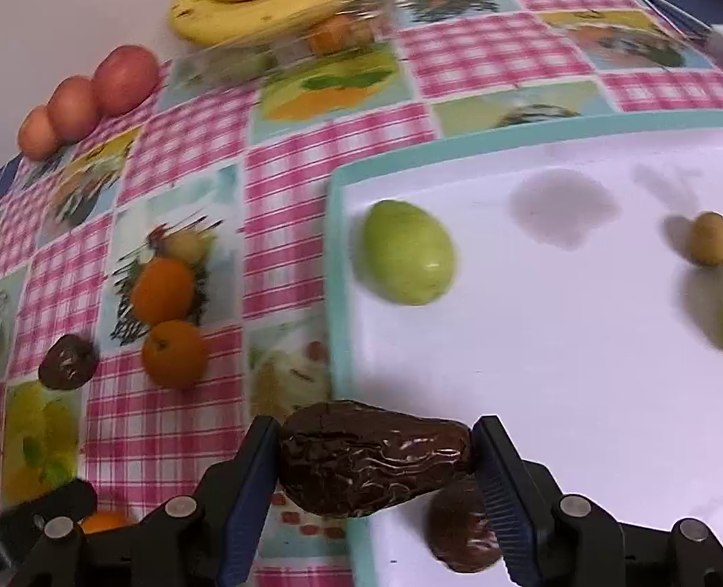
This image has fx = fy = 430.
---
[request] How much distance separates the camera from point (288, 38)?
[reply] approx. 284 millimeters
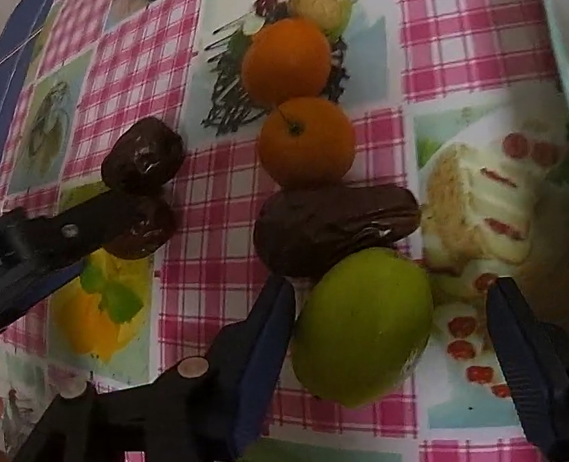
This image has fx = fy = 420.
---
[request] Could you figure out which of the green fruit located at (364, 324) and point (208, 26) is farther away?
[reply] point (208, 26)
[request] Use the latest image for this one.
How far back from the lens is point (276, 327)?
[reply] approx. 102 millimeters
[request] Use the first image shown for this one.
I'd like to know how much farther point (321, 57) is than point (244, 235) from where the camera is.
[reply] approx. 64 millimeters
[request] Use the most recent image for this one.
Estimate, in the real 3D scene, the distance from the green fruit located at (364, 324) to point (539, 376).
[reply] approx. 50 millimeters
